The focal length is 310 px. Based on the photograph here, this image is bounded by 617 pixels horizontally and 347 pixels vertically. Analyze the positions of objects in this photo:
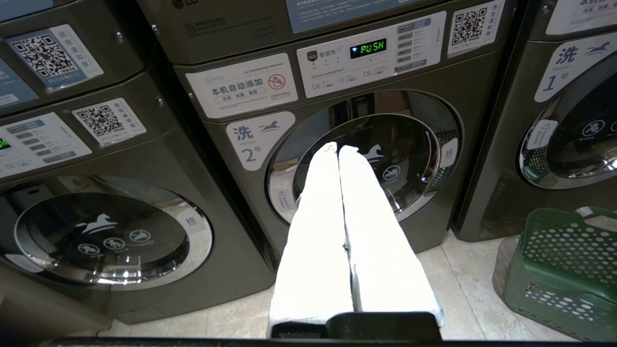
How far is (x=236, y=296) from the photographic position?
127.1cm

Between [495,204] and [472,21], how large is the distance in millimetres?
710

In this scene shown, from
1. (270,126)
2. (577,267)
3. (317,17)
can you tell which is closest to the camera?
(317,17)

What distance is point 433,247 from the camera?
1.291m

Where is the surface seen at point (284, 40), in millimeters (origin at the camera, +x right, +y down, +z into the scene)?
(-42, -237, 547)

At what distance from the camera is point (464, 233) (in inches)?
49.27

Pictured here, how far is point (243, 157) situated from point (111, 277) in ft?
2.116

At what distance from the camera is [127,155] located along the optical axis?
677mm

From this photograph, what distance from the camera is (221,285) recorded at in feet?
3.861

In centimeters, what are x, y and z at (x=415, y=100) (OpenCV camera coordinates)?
(23.7, -17.2, 70.8)

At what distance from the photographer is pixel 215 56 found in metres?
0.551

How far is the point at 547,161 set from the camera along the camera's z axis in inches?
36.79

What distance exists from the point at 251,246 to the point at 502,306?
2.998ft

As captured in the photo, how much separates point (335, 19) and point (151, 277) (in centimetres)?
93.9

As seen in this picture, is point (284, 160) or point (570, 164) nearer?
point (284, 160)

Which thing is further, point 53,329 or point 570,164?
point 53,329

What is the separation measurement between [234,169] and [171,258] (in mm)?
435

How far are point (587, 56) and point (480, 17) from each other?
0.944 feet

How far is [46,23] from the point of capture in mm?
473

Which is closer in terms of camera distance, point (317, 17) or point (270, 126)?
point (317, 17)

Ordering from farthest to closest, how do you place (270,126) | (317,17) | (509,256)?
(509,256)
(270,126)
(317,17)

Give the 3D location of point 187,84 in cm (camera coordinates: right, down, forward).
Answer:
(-22.9, -17.6, 59.7)

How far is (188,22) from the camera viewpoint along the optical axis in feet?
1.654
